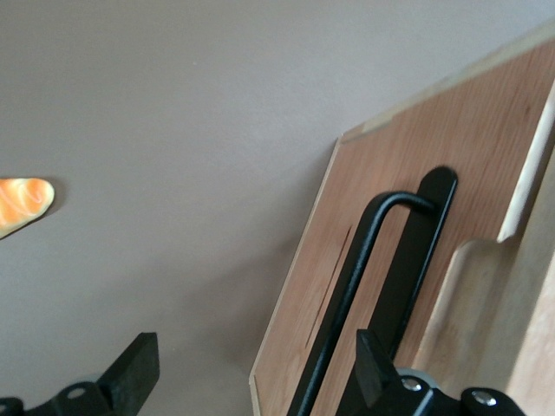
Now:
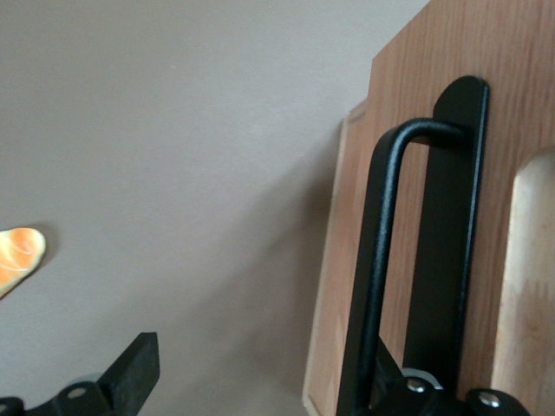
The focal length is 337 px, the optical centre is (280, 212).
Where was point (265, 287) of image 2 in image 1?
[237, 273]
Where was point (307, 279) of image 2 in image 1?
[275, 274]
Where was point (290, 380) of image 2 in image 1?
[242, 359]
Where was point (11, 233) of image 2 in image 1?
[28, 182]
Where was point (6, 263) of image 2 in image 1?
[19, 206]
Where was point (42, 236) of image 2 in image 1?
[52, 189]
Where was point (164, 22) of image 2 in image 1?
[195, 22]
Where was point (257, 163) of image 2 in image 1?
[252, 163]
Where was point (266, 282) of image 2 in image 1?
[239, 268]
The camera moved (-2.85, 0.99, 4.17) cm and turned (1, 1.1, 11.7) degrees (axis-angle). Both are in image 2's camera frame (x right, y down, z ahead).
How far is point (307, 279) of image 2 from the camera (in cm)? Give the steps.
In image 1: (275, 274)
Lens distortion: small
Corrected for the turn = (275, 274) rotated by (-1, -1.1, -11.7) degrees = (282, 280)
Parallax in x = 282 - 307 = -25 px
Pixels from centre = 282 - 280 = 2 px
Depth = (focal length × move right - pixels from centre × move ahead) / parallax = (337 × (-2.85) - 2 × 4.17) / (-25) = (-960.45 - 8.34) / (-25) = -968.79 / (-25) = 38.8 cm
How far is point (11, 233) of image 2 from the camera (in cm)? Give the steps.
In image 1: (28, 182)
Lens distortion: small
Corrected for the turn = (28, 182) rotated by (-1, -1.1, -11.7) degrees = (18, 241)
Parallax in y = 241 - 233 = 8 px, too small to triangulate
Depth ≈ 30.6 cm
